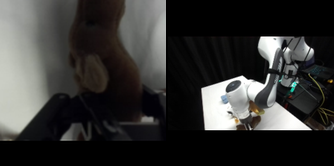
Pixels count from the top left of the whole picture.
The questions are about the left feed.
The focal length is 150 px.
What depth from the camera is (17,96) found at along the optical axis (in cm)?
16.9

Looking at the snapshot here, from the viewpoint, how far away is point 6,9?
14.1 cm

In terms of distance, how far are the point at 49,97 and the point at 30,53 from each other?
0.169 ft

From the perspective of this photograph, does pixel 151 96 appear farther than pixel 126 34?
No

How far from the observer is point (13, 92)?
0.550 feet

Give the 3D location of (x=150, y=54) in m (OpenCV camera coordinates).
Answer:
(0.075, -0.031, 0.163)

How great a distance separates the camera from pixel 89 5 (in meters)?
0.112

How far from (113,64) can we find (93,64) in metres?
0.017

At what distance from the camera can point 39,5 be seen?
0.141 m

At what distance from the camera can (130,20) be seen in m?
0.150

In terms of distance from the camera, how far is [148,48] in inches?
6.33

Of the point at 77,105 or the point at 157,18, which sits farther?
the point at 157,18

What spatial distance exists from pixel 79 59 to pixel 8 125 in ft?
0.391

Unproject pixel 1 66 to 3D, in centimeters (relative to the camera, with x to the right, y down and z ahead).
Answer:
(-8.2, -1.8, 15.8)

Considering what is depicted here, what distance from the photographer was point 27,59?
15.7cm

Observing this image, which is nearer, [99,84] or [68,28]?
[99,84]

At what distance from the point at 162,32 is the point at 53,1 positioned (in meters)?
0.119
